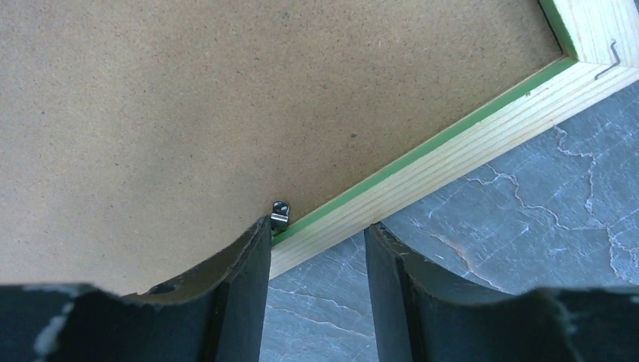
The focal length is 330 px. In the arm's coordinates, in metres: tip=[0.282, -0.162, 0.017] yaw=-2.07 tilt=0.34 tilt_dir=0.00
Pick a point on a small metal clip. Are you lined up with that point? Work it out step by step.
Small metal clip: pixel (280, 213)
Where the gripper would land: (320, 222)
Gap right in the picture ≈ -0.018 m
Gap up in the picture ≈ 0.002 m
Picture right, in the arm's axes = (cos(yaw), sin(yaw)) = (cos(-2.07), sin(-2.07)) = (-0.479, -0.878)
Picture up, in the arm's axes = (-sin(yaw), cos(yaw)) = (0.878, -0.479)
Move = gap right × picture right + gap up × picture up = -0.018 × (-0.479, -0.878) + 0.002 × (0.878, -0.479) = (0.010, 0.015) m
New position = tip + move = (0.282, -0.162) + (0.010, 0.015) = (0.292, -0.147) m
Length of the move = √(0.010² + 0.015²) = 0.018 m
Lined up (within 0.02 m)? 0.018 < 0.02, so yes
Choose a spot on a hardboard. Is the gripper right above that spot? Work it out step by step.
Hardboard: pixel (196, 109)
Where the gripper would land: (320, 222)
Gap right in the picture ≈ -0.050 m
Gap up in the picture ≈ 0.050 m
Picture right, in the arm's axes = (cos(yaw), sin(yaw)) = (cos(-2.07), sin(-2.07)) = (-0.479, -0.878)
Picture up, in the arm's axes = (-sin(yaw), cos(yaw)) = (0.878, -0.479)
Move = gap right × picture right + gap up × picture up = -0.050 × (-0.479, -0.878) + 0.050 × (0.878, -0.479) = (0.068, 0.020) m
New position = tip + move = (0.282, -0.162) + (0.068, 0.020) = (0.350, -0.142) m
Length of the move = √(0.068² + 0.020²) = 0.071 m
Lined up (within 0.02 m)? 0.071 ≥ 0.02, so no
